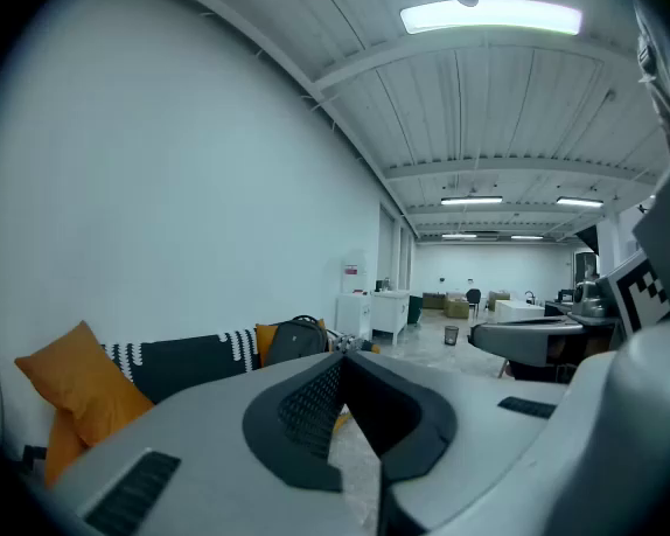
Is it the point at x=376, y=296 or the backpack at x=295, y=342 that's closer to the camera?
The backpack at x=295, y=342

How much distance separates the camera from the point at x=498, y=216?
11.7 ft

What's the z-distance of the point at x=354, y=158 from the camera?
7.4 ft

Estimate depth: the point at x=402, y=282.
16.1 ft

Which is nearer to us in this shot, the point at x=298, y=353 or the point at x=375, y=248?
The point at x=298, y=353

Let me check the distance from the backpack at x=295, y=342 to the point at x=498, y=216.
18.7 ft

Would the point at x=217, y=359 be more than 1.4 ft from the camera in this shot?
Yes

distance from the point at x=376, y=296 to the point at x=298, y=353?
7.1 ft

